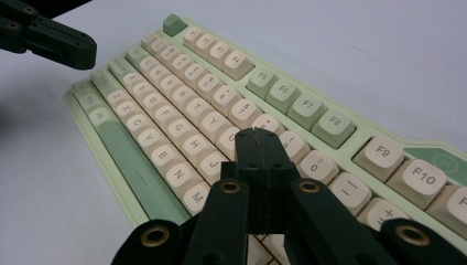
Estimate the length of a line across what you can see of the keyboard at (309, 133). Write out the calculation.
True size ≈ 25.3 cm
Edges: (72, 114), (442, 144)
Size in the image = √((442 − 72)² + (144 − 114)²) = 371 px
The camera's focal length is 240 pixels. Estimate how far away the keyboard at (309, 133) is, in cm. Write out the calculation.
Depth = focal length × true size / size in the image = 240 × 25.3 / 371 = 16.4 cm
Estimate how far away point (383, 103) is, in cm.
18.0
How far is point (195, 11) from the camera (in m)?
0.310
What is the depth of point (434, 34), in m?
0.213
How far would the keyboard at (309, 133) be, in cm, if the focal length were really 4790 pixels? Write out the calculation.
Depth = focal length × true size / size in the image = 4790 × 25.3 / 371 = 326.6 cm
